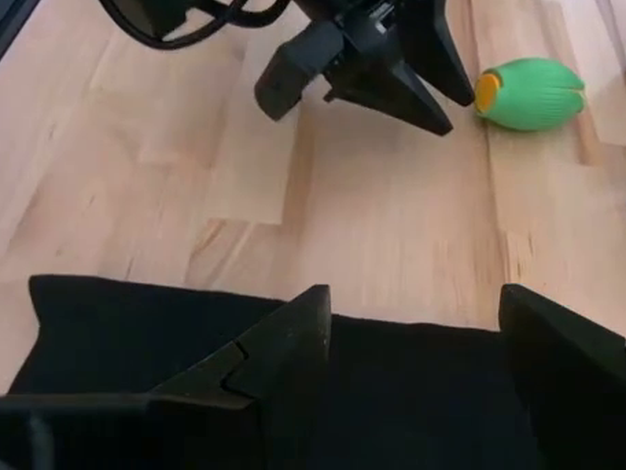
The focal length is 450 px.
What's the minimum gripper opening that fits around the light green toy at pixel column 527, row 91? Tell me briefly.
50 mm wide.
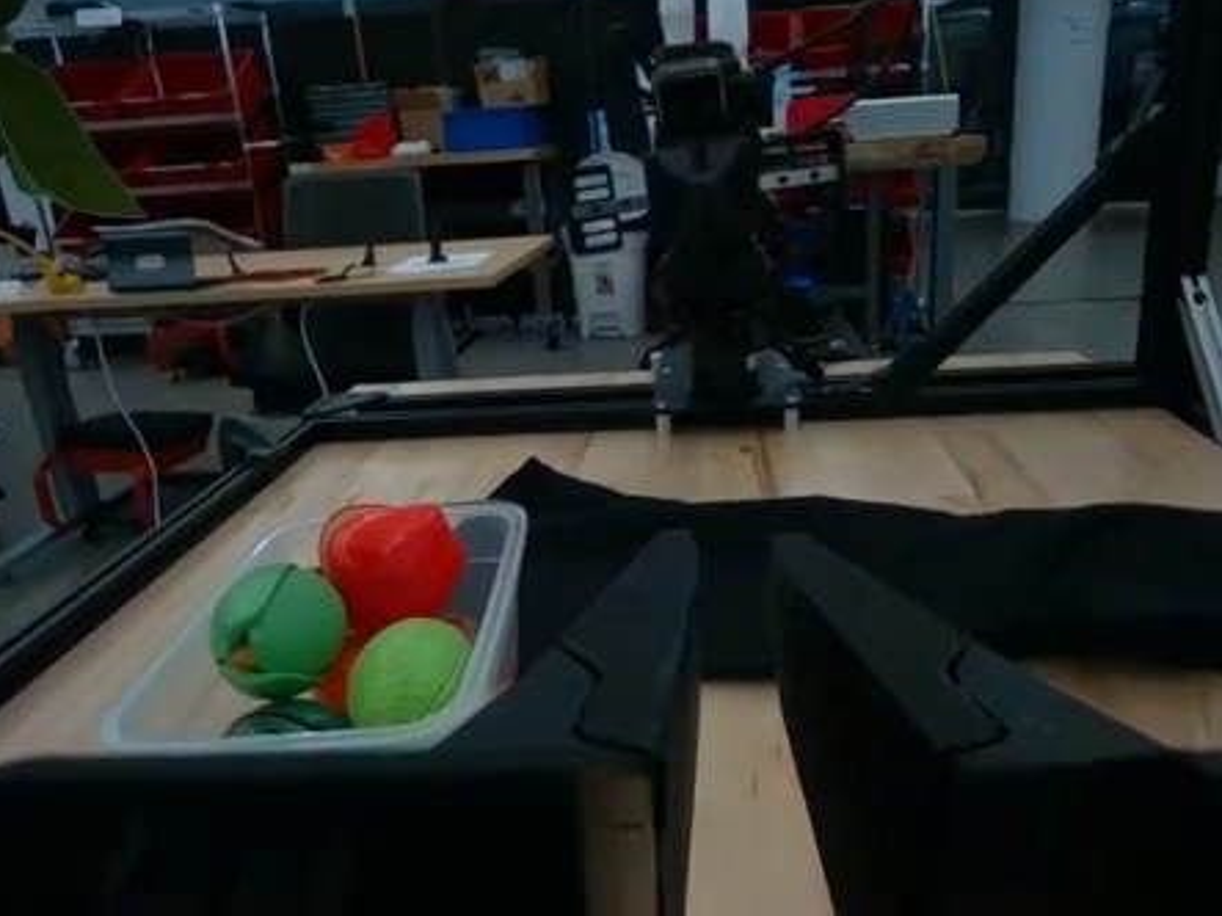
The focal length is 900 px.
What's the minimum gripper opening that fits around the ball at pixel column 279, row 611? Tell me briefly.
47 mm wide.
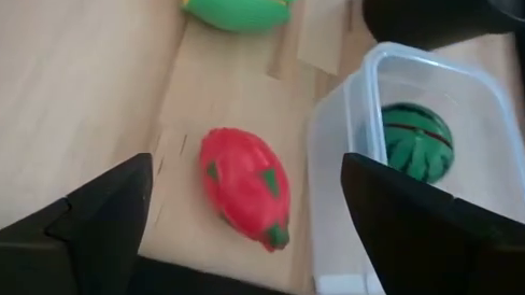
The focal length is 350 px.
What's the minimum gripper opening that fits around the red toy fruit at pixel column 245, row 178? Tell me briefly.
44 mm wide.
